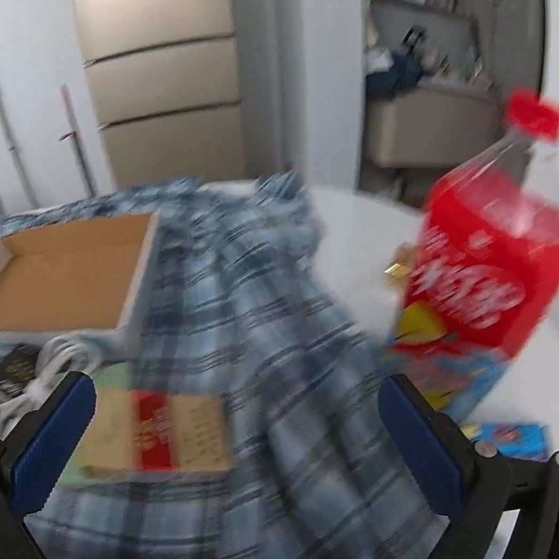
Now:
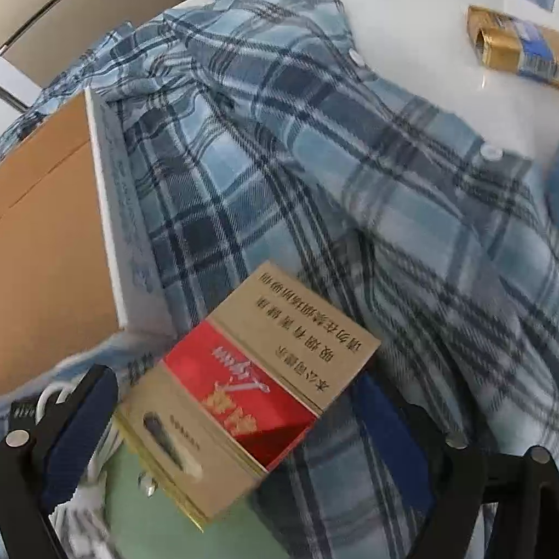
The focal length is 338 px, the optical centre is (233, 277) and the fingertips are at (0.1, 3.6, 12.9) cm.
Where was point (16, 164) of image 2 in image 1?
[85, 228]
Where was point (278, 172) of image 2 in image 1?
[227, 305]
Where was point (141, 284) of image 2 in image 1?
[133, 322]
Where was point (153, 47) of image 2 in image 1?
[202, 210]
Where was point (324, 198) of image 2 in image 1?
[240, 324]
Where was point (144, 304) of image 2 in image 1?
[131, 334]
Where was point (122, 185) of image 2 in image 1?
[146, 278]
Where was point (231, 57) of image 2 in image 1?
[232, 239]
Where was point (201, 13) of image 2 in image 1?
[239, 201]
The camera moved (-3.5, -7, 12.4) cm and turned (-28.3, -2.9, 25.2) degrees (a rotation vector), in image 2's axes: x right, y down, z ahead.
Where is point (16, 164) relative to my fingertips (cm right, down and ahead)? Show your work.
Match in image 1: (85, 228)
Lens distortion: too large to triangulate
Depth by eye ≈ 22.6 cm
Right of the camera ≈ -18.1 cm
Down from the camera ≈ -9.4 cm
From the fingertips = (right, down, depth) - fingertips = (-18.1, -9.4, 22.6) - (0.1, 3.6, 12.9) = (-18.2, -13.0, 9.7) cm
Between the fingers? no
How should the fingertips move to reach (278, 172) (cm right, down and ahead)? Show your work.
Match in image 1: (227, 305)
Lens distortion: small
Without the rotation = (227, 305) rotated by (28.3, 2.9, -25.2) degrees = (219, 131)
Shift in x = 219 - 278 = -59 px
Pixels from centre = 219 - 233 = -14 px
Depth = (focal length * move right - pixels from centre * move ahead) / shift = (338 * (-3.5) - (-14) * 12.4) / (-59) = (-1183 - (-173.6)) / (-59) = -1009.4 / (-59) = 17.1 cm
Right of the camera ≈ 2.4 cm
Down from the camera ≈ -5.5 cm
From the fingertips = (right, down, depth) - fingertips = (2.4, -5.5, 17.1) - (0.1, 3.6, 12.9) = (2.3, -9.1, 4.2) cm
Between the fingers? no
